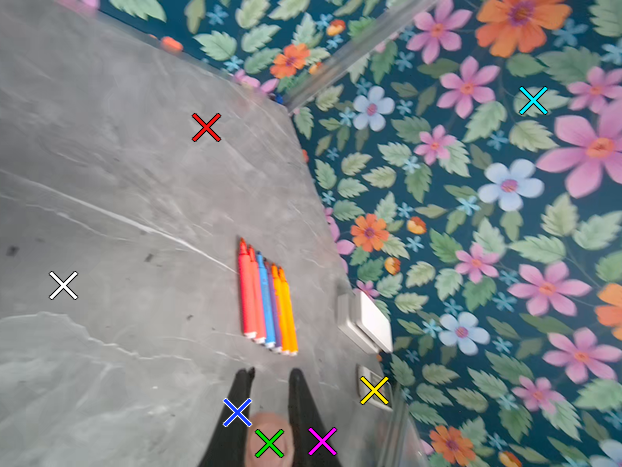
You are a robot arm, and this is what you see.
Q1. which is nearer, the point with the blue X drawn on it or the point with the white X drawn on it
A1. the point with the blue X drawn on it

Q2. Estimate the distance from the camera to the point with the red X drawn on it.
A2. around 14.7 inches

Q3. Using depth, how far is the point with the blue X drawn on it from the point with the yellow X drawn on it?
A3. around 21.5 inches

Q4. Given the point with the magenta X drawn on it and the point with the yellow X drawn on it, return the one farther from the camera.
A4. the point with the yellow X drawn on it

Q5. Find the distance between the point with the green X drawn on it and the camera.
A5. around 3.1 inches

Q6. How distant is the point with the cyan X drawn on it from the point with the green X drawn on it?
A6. around 25.9 inches

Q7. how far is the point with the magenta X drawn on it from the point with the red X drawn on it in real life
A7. around 15.7 inches

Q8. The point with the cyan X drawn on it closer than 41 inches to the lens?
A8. yes

